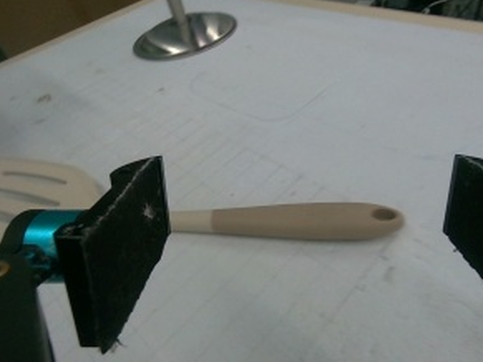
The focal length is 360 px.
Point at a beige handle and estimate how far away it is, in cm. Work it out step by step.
Location: (314, 221)
Edge pixels: (287, 205), (287, 238)
Size in the image = 238 − 205 = 33 px
True size ≈ 2.0 cm
Depth = focal length × true size ÷ size in the image = 360 × 2.0 ÷ 33 = 21.8 cm
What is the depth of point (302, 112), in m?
0.320
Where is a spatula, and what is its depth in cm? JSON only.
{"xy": [5, 186], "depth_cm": 25.4}
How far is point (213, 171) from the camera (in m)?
0.282
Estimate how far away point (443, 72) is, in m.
0.329
